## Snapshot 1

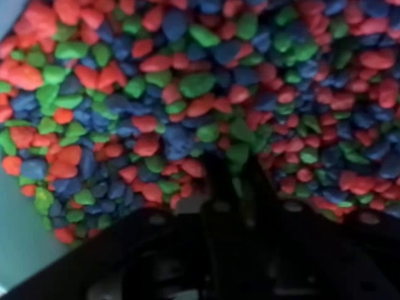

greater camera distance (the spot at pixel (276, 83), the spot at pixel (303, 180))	The spot at pixel (303, 180)
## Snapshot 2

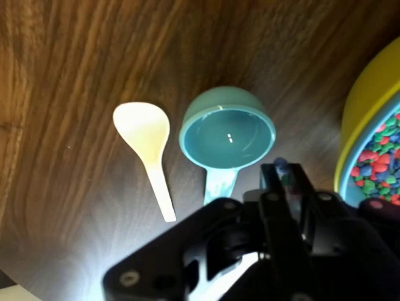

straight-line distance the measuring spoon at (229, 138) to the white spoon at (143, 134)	2.4 in
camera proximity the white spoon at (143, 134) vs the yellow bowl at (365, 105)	The yellow bowl
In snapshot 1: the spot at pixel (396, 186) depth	6.8 in
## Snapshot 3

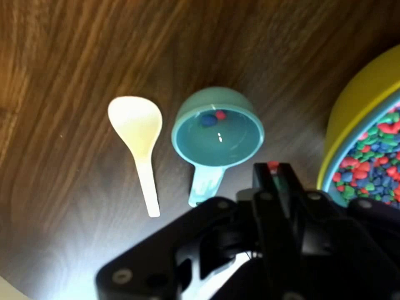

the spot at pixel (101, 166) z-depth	10.5 in
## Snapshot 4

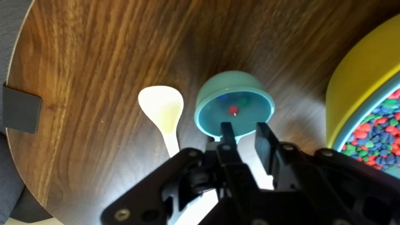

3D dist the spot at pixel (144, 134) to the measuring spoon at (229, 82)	4.5 in
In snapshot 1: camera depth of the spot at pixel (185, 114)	5.7 in
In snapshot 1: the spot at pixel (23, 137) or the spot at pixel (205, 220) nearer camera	The spot at pixel (205, 220)
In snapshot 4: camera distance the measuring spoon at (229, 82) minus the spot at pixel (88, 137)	-2.7 in
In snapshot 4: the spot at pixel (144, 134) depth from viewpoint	9.2 in
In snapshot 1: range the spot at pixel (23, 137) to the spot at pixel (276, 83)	3.3 in
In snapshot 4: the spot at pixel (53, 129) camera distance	8.7 in
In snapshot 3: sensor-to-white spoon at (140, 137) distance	9.3 in
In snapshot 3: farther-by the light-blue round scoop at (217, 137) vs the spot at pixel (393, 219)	4.7 in
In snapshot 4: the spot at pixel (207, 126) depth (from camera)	7.6 in
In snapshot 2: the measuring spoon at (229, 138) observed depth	8.5 in
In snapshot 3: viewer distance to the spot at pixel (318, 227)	4.1 in
